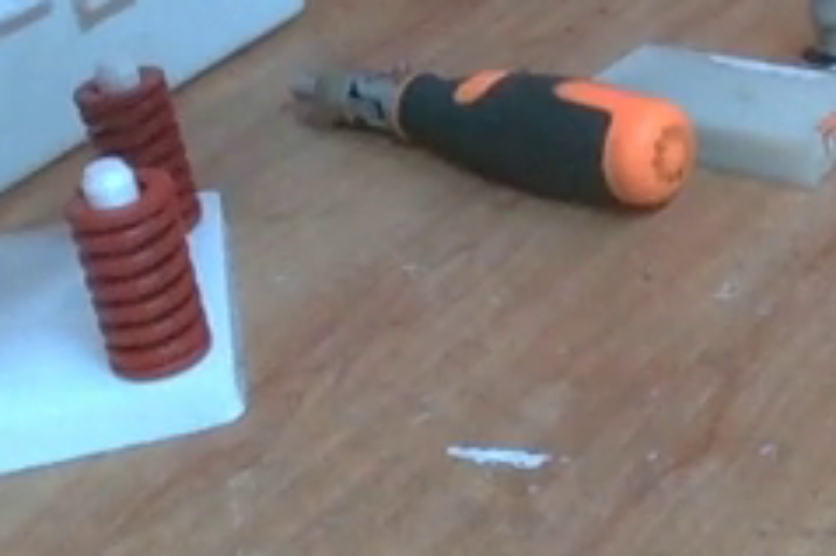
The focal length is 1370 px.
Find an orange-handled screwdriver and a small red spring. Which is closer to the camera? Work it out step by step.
Orange-handled screwdriver: pixel (561, 138), depth ≈ 43.8 cm
Small red spring: pixel (124, 222), depth ≈ 35.5 cm
Depths: 35.5 < 43.8
Closer: small red spring
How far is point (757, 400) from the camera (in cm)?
35.3
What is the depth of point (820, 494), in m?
0.32
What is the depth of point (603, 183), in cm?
43.3
